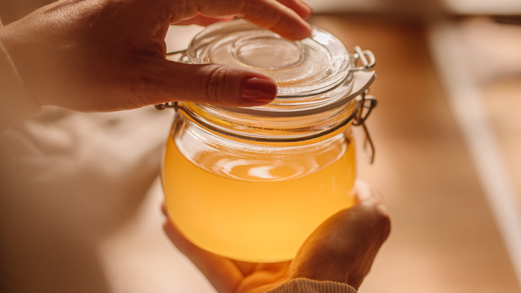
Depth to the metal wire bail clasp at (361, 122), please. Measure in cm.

Estimated at 35 cm.

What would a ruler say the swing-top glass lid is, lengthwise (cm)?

Around 8 cm long.

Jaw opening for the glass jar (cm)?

I'd say 10 cm.

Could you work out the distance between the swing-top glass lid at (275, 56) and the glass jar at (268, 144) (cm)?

Roughly 5 cm.

